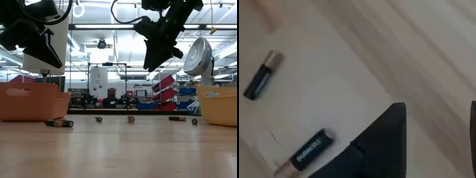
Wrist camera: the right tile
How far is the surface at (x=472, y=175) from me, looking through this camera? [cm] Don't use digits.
Twenty-three centimetres.

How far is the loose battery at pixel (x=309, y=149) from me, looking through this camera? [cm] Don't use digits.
Twenty-five centimetres.

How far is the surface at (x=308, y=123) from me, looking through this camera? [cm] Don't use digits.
Twenty-seven centimetres.

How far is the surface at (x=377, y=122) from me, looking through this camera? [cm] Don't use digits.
Nine centimetres.

